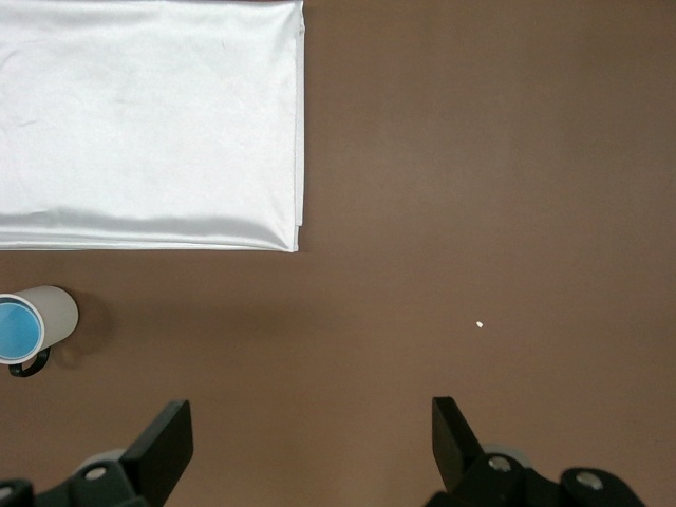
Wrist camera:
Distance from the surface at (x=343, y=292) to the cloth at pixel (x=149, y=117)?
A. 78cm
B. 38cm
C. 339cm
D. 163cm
B. 38cm
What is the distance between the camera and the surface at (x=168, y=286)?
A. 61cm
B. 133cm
A. 61cm
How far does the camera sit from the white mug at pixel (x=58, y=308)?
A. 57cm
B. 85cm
A. 57cm
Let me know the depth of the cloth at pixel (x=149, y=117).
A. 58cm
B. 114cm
A. 58cm
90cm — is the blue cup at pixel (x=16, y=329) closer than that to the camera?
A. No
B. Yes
B. Yes
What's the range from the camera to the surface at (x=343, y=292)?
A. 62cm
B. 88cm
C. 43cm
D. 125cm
A. 62cm
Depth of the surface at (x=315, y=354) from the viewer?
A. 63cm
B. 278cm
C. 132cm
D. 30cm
A. 63cm
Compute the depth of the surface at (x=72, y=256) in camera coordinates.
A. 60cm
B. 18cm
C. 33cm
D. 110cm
A. 60cm
